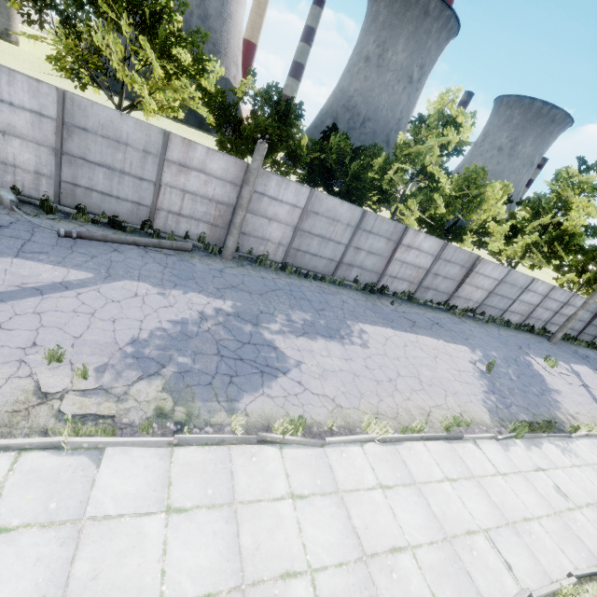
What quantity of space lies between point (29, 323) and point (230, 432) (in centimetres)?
465

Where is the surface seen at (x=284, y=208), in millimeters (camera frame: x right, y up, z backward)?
(-632, 3934, -13047)

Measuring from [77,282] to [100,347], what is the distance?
2608 millimetres

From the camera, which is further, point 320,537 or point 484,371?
point 484,371

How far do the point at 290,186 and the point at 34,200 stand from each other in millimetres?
9079

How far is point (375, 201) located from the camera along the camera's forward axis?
685 inches

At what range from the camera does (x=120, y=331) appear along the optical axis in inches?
268

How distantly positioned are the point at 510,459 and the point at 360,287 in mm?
9304

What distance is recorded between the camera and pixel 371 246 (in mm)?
15531

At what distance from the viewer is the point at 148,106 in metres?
13.7

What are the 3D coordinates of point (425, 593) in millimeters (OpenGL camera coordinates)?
(1990, -4613, -4664)

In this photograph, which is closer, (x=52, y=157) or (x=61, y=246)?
(x=61, y=246)

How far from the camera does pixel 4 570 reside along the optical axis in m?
3.24

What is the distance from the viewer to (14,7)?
11344 millimetres

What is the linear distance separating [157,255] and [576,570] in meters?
13.4

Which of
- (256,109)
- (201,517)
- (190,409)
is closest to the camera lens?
(201,517)

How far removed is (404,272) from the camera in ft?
55.9

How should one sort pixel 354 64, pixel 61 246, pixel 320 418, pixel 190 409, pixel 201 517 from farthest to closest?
pixel 354 64 → pixel 61 246 → pixel 320 418 → pixel 190 409 → pixel 201 517

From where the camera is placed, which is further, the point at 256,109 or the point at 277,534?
the point at 256,109

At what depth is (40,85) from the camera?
8.95m

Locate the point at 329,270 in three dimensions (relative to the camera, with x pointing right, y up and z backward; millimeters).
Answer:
(1618, 1473, -15453)

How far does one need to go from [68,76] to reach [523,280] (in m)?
27.5

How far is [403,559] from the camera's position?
4.98m
